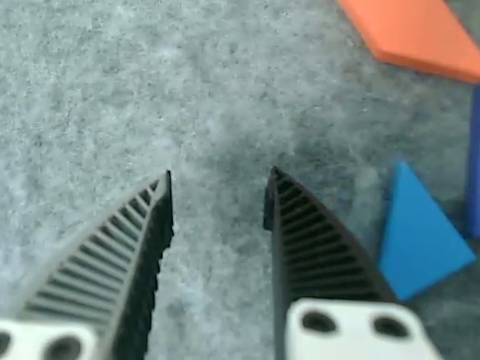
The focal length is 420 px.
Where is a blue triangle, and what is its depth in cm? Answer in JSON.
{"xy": [424, 249], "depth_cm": 12.6}
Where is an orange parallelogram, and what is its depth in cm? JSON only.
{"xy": [399, 13], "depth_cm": 13.5}
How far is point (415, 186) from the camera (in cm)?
12.9
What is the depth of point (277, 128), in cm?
14.9
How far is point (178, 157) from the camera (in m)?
0.156
